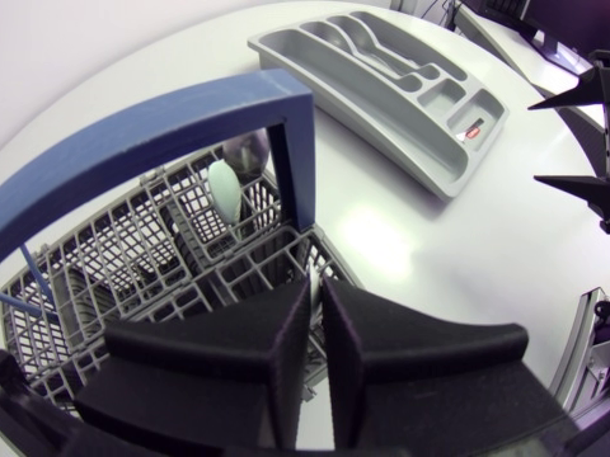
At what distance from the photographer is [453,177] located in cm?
32.6

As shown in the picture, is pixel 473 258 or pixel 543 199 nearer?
pixel 473 258

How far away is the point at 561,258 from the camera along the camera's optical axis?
28.7cm

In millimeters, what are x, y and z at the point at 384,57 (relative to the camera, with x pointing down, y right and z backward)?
(-300, 139, -430)

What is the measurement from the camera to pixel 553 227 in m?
0.31

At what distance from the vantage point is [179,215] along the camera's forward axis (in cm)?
15.6

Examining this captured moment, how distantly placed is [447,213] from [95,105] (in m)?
0.55

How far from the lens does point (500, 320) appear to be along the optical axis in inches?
9.80

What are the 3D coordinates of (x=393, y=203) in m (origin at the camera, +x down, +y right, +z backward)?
(-0.027, 0.097, -0.306)

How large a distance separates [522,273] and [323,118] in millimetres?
327

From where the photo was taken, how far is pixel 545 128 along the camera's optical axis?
0.42m

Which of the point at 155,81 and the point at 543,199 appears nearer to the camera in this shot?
the point at 543,199

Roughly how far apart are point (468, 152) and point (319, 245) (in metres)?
0.27

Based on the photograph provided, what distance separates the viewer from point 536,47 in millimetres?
694

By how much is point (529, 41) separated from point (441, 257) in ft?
3.89

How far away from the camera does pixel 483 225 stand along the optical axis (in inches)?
11.91

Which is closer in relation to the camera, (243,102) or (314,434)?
(243,102)

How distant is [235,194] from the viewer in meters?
0.14

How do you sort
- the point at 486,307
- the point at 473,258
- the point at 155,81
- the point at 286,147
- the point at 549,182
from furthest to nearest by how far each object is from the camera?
the point at 155,81 → the point at 473,258 → the point at 486,307 → the point at 549,182 → the point at 286,147

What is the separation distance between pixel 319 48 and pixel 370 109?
0.412ft

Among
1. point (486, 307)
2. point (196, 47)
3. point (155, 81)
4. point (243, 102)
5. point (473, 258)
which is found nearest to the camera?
point (243, 102)

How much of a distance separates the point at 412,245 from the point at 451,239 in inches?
2.04

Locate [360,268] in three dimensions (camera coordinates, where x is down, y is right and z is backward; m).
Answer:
(0.039, 0.052, -0.270)
